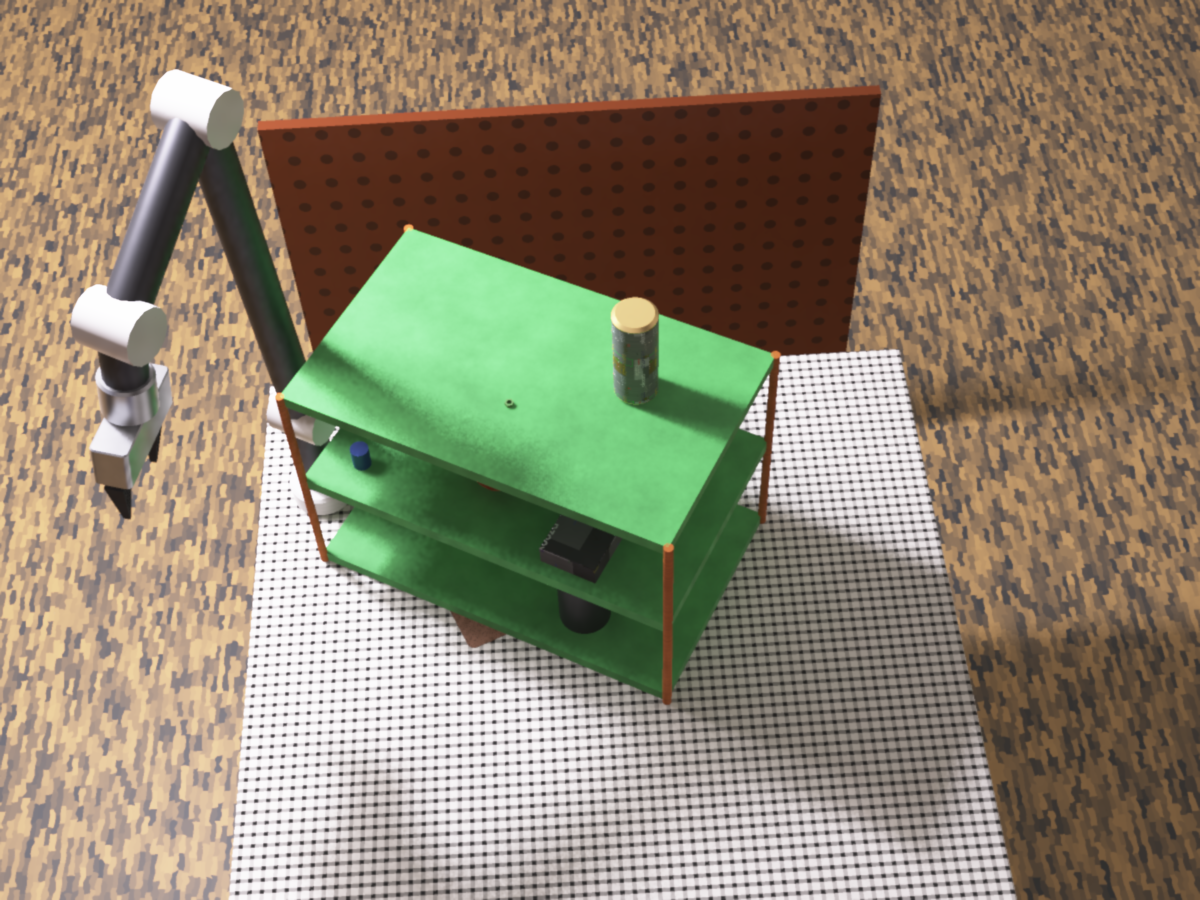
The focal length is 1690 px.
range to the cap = 211 centimetres
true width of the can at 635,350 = 5 centimetres
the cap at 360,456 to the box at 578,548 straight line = 31 centimetres
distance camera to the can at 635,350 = 190 centimetres
